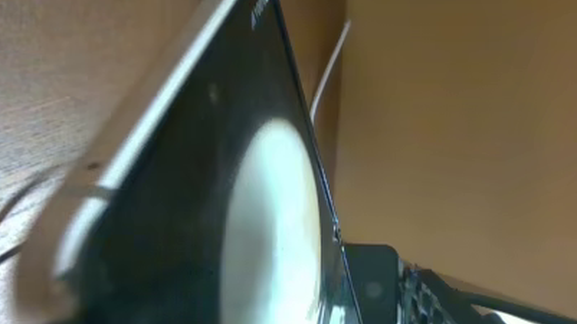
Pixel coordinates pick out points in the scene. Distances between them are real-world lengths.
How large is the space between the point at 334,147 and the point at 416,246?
0.24 metres

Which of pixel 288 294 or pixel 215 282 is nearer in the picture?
pixel 215 282

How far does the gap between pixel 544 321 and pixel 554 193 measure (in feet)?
0.76

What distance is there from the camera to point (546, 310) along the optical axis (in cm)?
78.9

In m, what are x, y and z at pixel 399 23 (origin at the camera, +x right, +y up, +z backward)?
(0.184, 0.229, -0.748)

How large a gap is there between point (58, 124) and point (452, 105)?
607mm

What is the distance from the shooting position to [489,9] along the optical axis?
67.5 centimetres

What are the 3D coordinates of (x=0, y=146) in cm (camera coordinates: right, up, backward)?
(-17.2, 1.0, -29.0)

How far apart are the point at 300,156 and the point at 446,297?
0.04 m

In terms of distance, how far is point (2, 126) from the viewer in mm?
288

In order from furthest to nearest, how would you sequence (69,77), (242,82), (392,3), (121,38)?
1. (392,3)
2. (121,38)
3. (69,77)
4. (242,82)

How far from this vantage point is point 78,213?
0.146 feet

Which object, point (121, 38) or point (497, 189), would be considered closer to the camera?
point (121, 38)

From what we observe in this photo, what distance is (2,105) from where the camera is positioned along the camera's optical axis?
0.28 metres

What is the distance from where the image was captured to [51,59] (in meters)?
0.31

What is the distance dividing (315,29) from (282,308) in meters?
0.64

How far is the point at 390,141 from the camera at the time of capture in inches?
32.54

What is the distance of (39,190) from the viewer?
12.72 inches

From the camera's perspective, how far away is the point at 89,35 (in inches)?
12.96

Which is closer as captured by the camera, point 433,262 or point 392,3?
point 392,3

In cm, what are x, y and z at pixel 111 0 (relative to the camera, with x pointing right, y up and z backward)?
(-12.8, 11.7, -33.9)

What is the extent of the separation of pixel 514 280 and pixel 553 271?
6.6 centimetres

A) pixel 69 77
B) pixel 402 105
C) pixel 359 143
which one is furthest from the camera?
pixel 359 143
